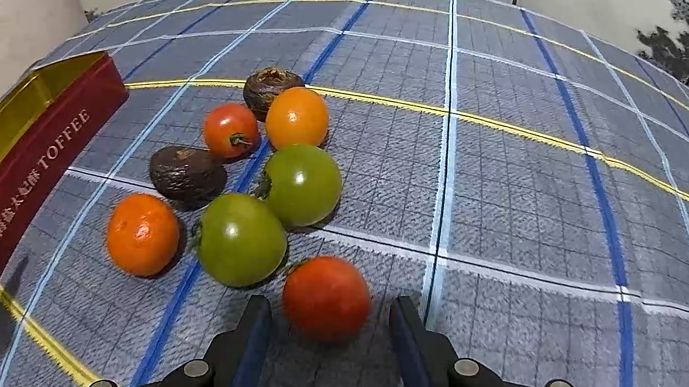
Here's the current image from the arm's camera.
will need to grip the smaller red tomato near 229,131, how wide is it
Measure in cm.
3.1 centimeters
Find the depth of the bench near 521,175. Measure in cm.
16.6 centimeters
